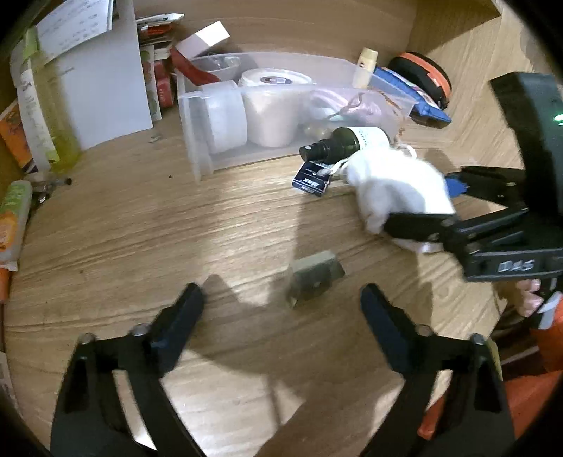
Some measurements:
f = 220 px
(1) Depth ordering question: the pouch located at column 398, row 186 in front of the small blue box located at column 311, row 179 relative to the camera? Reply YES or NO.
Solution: YES
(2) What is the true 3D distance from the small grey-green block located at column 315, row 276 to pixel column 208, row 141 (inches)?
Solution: approx. 4.8 inches
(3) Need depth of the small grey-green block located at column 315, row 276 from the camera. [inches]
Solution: approx. 4.0 inches
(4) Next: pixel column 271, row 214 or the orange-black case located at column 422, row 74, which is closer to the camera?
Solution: pixel column 271, row 214
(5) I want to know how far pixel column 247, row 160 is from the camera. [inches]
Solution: approx. 7.2 inches
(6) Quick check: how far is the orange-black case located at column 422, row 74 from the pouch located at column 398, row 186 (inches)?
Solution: approx. 14.5 inches
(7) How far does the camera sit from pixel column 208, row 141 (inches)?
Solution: approx. 5.7 inches
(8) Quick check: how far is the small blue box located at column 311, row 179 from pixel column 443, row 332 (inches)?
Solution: approx. 6.5 inches
